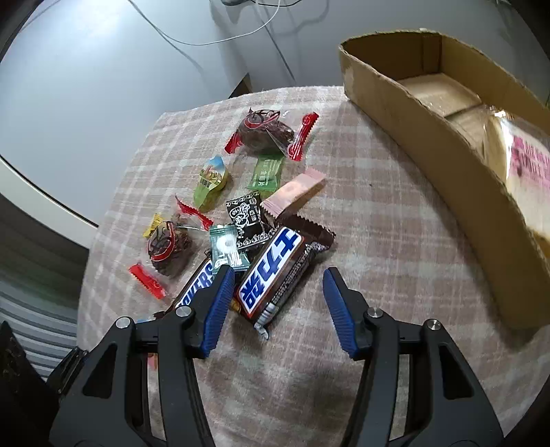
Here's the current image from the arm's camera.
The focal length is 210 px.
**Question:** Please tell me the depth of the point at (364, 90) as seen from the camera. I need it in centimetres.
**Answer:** about 13.6 cm

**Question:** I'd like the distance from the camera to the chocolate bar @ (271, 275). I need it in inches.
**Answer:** about 4.5 in

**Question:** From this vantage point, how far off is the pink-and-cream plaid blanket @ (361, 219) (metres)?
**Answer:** about 0.132 m

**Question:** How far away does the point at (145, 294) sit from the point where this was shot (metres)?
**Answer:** about 0.161 m

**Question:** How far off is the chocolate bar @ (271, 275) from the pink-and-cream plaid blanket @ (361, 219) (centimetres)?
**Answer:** about 6.8 cm

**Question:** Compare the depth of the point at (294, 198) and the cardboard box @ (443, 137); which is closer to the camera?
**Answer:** the cardboard box @ (443, 137)

